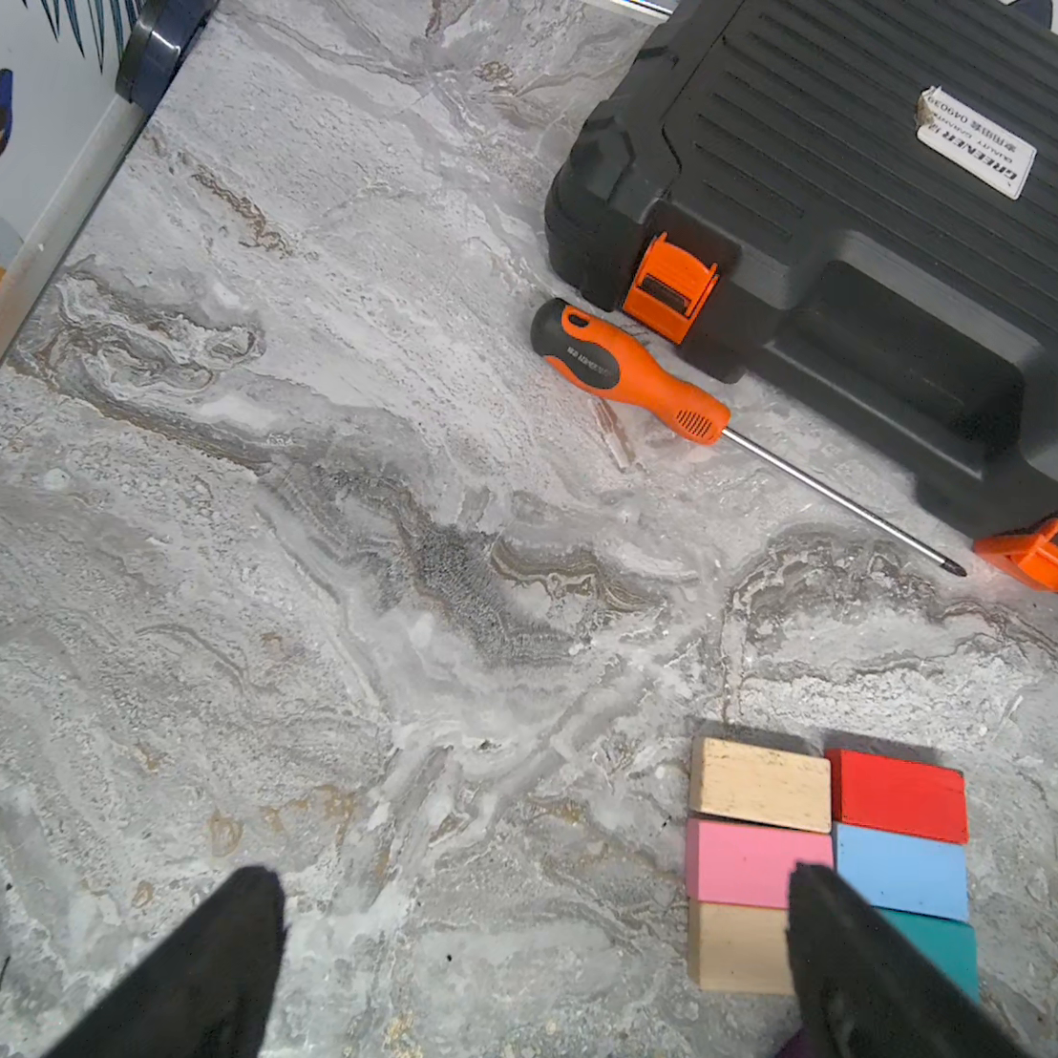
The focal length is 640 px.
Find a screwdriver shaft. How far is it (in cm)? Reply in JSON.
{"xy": [733, 435], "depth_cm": 33.4}
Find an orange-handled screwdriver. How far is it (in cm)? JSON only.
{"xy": [593, 351], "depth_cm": 31.8}
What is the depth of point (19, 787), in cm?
25.6
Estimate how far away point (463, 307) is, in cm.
35.0
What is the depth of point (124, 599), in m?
0.282
